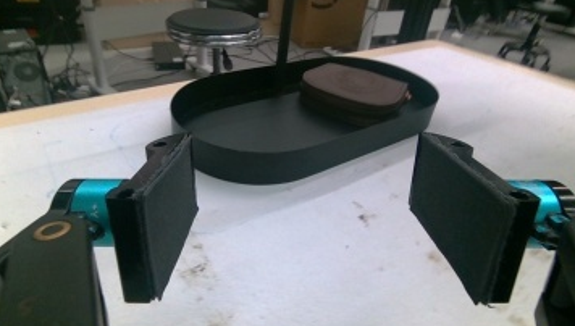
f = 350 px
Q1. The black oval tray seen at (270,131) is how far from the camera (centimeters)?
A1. 33.6 centimeters

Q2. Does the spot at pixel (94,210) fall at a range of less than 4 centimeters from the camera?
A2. no

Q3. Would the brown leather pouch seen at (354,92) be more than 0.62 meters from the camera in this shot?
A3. no

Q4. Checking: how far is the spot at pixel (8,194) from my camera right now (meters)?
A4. 0.233 meters

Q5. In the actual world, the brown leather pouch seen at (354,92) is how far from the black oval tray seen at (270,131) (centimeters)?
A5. 9.8 centimeters

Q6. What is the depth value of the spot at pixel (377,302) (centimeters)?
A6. 19.7 centimeters

